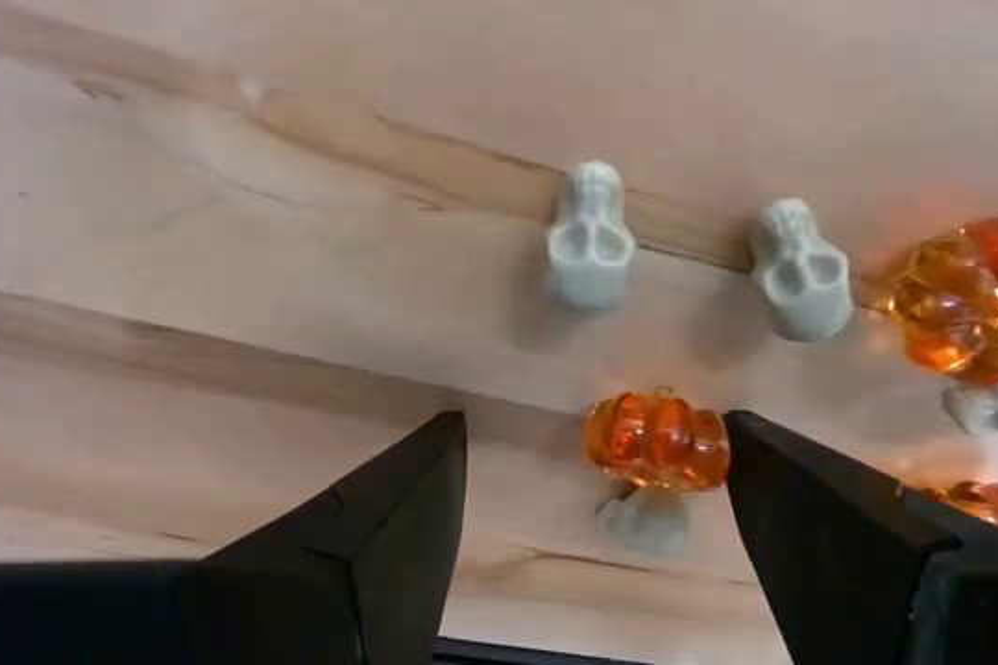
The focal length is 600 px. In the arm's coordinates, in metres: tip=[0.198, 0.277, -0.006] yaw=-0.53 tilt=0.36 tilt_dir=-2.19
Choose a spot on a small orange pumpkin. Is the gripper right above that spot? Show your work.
Small orange pumpkin: pixel (657, 440)
Going straight down, the gripper lands at: (604, 433)
Offset right in the image ≈ 0.008 m
Offset up in the image ≈ 0.010 m
Image right, in the arm's axes = (cos(yaw), sin(yaw)) = (cos(-0.53), sin(-0.53)) = (0.863, -0.506)
Image up, in the arm's axes = (-sin(yaw), cos(yaw)) = (0.506, 0.863)
Move = offset right × image right + offset up × image up = 0.008 × (0.863, -0.506) + 0.010 × (0.506, 0.863) = (0.012, 0.005) m
Target = tip + move = (0.198, 0.277) + (0.012, 0.005) = (0.210, 0.282) m
Length of the move = √(0.012² + 0.005²) = 0.013 m
Lined up (within 0.02 m)? 0.013 < 0.02, so yes
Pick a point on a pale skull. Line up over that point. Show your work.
Pale skull: pixel (644, 521)
Going straight down, the gripper lands at: (604, 433)
Offset right in the image ≈ 0.009 m
Offset up in the image ≈ -0.020 m
Image right, in the arm's axes = (cos(yaw), sin(yaw)) = (cos(-0.53), sin(-0.53)) = (0.863, -0.506)
Image up, in the arm's axes = (-sin(yaw), cos(yaw)) = (0.506, 0.863)
Move = offset right × image right + offset up × image up = 0.009 × (0.863, -0.506) + (-0.020) × (0.506, 0.863) = (-0.002, -0.022) m
Target = tip + move = (0.198, 0.277) + (-0.002, -0.022) = (0.196, 0.255) m
Length of the move = √((-0.002)² + (-0.022)²) = 0.022 m
Lined up before the move (within 0.02 m)? 0.022 ≥ 0.02, so no
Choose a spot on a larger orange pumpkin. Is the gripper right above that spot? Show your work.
Larger orange pumpkin: pixel (991, 294)
Going straight down, the gripper lands at: (604, 433)
Offset right in the image ≈ 0.048 m
Offset up in the image ≈ 0.039 m
Image right, in the arm's axes = (cos(yaw), sin(yaw)) = (cos(-0.53), sin(-0.53)) = (0.863, -0.506)
Image up, in the arm's axes = (-sin(yaw), cos(yaw)) = (0.506, 0.863)
Move = offset right × image right + offset up × image up = 0.048 × (0.863, -0.506) + 0.039 × (0.506, 0.863) = (0.061, 0.009) m
Target = tip + move = (0.198, 0.277) + (0.061, 0.009) = (0.259, 0.286) m
Length of the move = √(0.061² + 0.009²) = 0.062 m
Lined up (within 0.02 m)? 0.062 ≥ 0.02, so no
